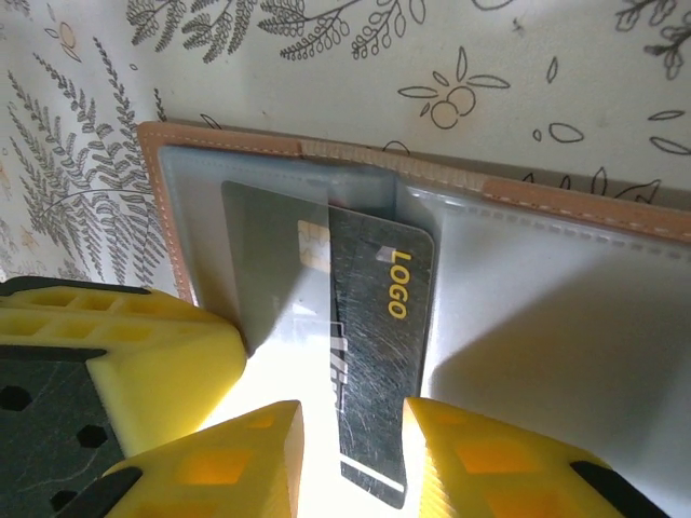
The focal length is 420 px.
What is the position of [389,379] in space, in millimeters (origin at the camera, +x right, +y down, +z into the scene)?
(10, 29, 102)

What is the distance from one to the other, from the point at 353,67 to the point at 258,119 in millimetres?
30

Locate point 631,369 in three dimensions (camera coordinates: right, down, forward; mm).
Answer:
(48, 19, 71)

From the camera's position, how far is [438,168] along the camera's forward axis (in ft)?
0.26

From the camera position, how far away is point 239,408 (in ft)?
0.49

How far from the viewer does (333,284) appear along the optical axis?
0.10 m

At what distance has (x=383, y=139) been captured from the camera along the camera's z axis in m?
0.09

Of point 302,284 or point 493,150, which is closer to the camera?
point 493,150

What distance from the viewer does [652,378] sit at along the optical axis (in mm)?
70

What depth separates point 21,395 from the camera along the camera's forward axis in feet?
0.29

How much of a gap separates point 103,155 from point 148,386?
9.5 cm

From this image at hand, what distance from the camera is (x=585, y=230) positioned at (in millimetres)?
67

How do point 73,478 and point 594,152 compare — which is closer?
point 594,152

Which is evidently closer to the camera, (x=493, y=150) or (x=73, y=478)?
(x=493, y=150)

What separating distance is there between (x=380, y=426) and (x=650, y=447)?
59 millimetres

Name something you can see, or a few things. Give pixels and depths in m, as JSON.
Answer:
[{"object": "dark credit card", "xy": [378, 325], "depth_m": 0.097}]

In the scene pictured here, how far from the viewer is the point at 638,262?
6.5 cm

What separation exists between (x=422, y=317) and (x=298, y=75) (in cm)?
5.8
